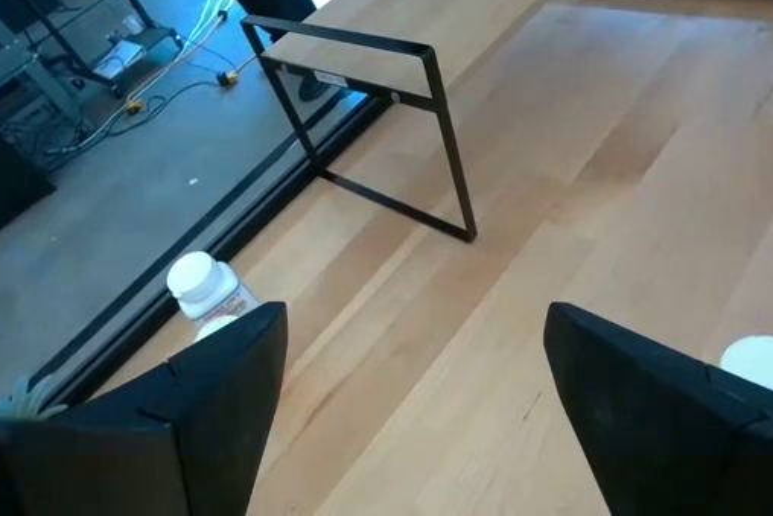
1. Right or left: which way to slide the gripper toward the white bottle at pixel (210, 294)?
Left, that's it.
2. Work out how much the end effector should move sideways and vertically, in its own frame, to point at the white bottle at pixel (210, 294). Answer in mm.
Move the gripper 136 mm to the left and 113 mm down.
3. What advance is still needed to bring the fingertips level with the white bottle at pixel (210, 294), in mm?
255 mm in the pointing direction.
